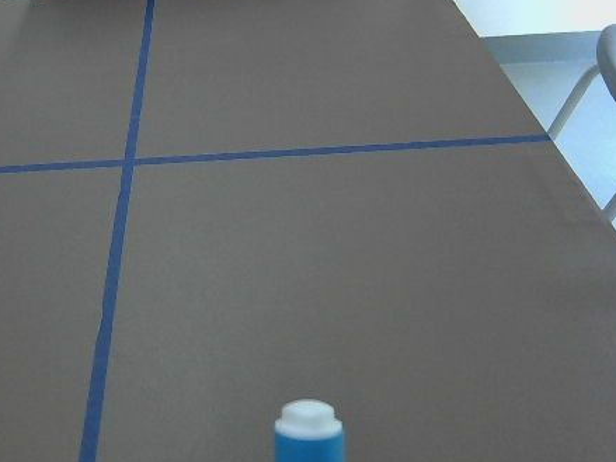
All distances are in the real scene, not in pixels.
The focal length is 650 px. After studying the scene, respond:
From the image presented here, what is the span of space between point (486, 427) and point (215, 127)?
38.8cm

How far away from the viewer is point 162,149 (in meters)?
0.62

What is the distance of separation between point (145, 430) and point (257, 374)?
82 millimetres

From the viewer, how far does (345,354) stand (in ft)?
1.47

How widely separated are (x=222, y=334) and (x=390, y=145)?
0.28 metres

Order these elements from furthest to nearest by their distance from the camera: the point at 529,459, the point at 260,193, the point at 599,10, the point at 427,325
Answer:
the point at 599,10 → the point at 260,193 → the point at 427,325 → the point at 529,459

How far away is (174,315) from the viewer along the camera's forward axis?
467 millimetres

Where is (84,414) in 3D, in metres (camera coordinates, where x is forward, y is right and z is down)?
(0.402, -0.142, 0.117)

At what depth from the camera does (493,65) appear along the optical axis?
30.10 inches

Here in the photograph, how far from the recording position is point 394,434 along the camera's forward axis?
406 millimetres

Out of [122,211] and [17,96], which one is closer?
[122,211]

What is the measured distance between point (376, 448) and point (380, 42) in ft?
1.79

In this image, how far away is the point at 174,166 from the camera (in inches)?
23.68

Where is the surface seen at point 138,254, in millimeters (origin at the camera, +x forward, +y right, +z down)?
(512, -137, 19)

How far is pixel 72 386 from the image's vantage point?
1.370 ft

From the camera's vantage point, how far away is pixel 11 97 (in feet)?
2.25

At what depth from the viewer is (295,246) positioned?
0.53m

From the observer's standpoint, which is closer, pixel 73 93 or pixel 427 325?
pixel 427 325

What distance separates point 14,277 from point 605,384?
0.43 metres

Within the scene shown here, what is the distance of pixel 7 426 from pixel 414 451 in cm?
25.3

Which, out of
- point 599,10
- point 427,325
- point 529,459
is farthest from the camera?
point 599,10

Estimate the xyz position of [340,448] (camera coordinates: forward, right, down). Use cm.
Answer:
(15.8, 0.8, 5.3)

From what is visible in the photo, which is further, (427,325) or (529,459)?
(427,325)
